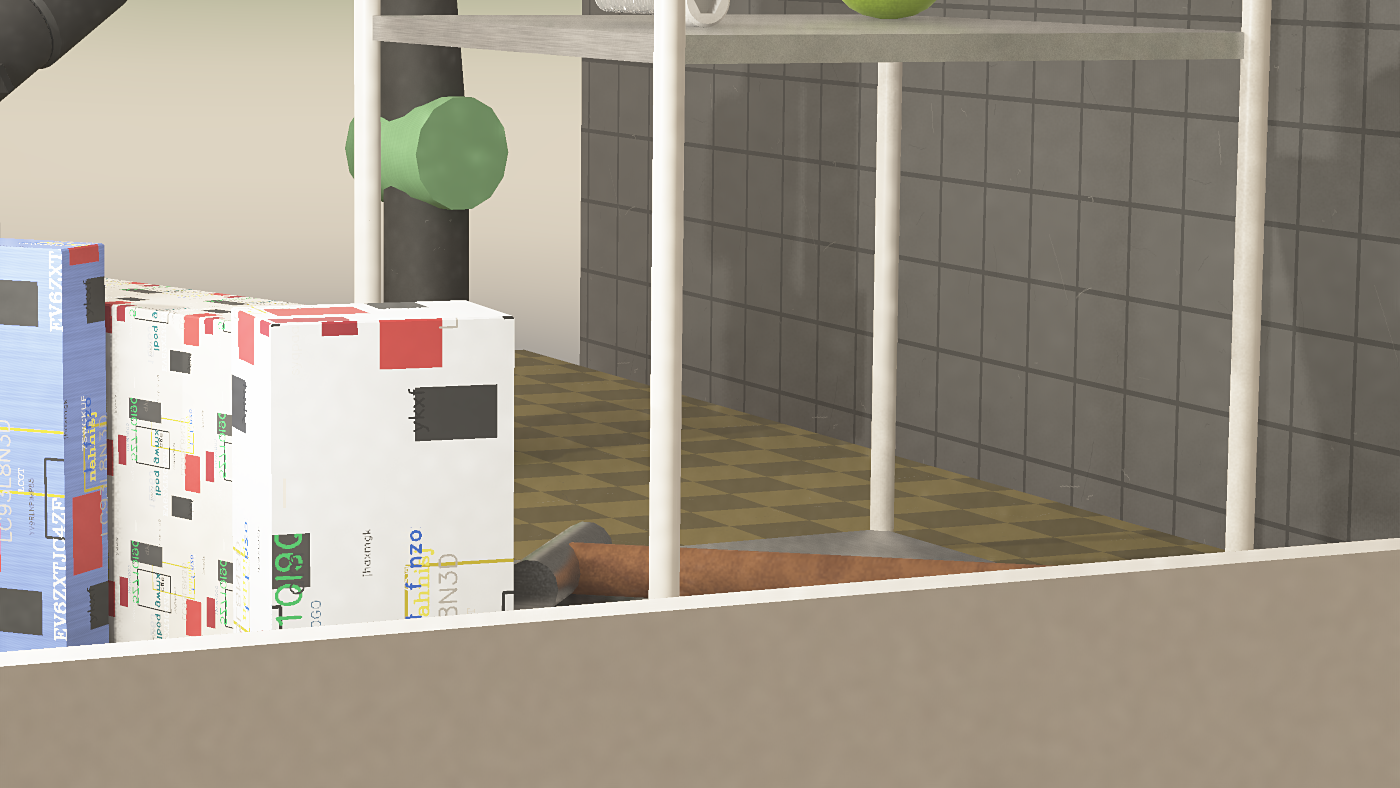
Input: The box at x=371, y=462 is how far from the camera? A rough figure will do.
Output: About 1.4 meters from the camera.
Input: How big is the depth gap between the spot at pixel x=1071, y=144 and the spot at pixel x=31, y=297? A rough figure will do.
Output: That's about 0.6 meters.
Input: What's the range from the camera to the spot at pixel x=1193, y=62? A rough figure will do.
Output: 2.0 meters or so.
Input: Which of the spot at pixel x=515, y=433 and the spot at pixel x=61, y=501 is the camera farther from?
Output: The spot at pixel x=515, y=433 is farther.
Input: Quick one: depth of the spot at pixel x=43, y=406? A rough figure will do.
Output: It's 1.5 meters away.
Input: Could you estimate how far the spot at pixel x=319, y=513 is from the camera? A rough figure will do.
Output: The camera is 1.4 meters from the spot at pixel x=319, y=513.
